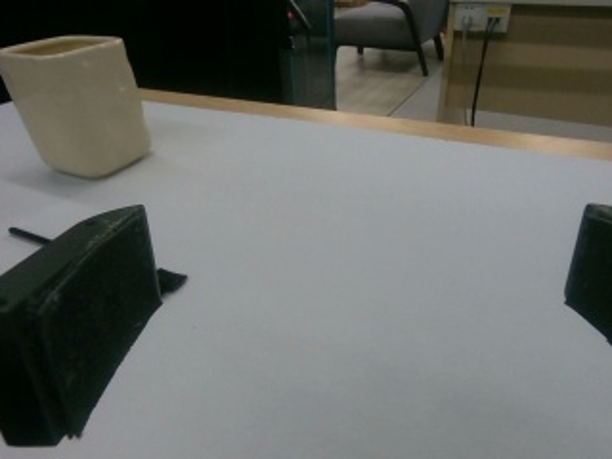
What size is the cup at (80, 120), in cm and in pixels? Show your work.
True size: about 13.7 cm
Opposite edges: (54, 38), (98, 176)
Size in the image = sqrt((98 - 54)^2 + (176 - 38)^2) = 145 px
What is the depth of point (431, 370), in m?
0.20
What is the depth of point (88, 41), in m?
0.38
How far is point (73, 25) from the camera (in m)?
1.07
